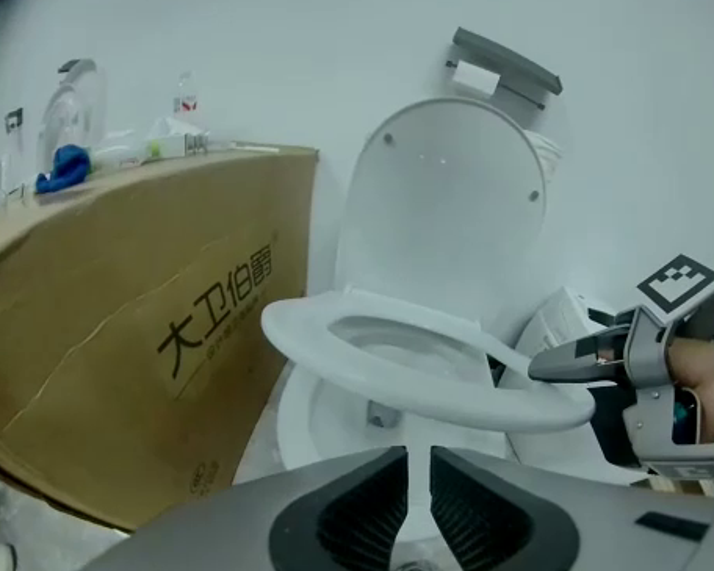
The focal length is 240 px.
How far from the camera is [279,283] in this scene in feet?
2.186

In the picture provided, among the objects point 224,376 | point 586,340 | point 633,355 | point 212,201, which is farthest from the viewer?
point 224,376

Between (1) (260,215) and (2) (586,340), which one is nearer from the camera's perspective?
(2) (586,340)

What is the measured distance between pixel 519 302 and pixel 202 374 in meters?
0.964

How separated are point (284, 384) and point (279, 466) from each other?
0.276 metres

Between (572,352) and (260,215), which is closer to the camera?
(572,352)

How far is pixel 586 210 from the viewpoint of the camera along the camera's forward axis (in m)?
0.544

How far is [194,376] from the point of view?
36.6cm

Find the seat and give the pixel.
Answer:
(379,371)

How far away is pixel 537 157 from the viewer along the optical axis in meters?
0.322

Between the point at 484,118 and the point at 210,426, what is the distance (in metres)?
0.751

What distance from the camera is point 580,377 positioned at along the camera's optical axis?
12.5 centimetres

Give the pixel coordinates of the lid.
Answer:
(443,208)

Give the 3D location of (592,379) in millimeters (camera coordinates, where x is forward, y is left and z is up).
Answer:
(116, -180, -67)

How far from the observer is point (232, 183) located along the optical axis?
38.2 cm

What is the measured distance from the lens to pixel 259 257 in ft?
1.765

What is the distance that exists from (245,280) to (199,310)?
0.136 metres

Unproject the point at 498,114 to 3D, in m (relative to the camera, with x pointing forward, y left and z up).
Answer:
(0.320, -0.216, 0.301)

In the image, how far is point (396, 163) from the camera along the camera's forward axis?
1.289 ft
